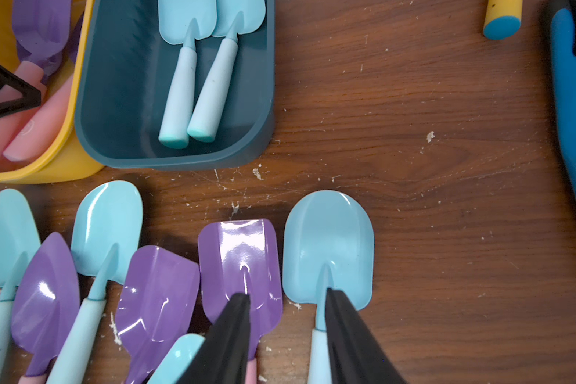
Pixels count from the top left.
Input: Scanning the image from left to right, is the purple blade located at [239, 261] passed before the purple shovel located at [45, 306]?
Output: no
Input: If the image is rotated 180 degrees, which side of the purple shovel does the purple blade end up on: left or right?
Output: left
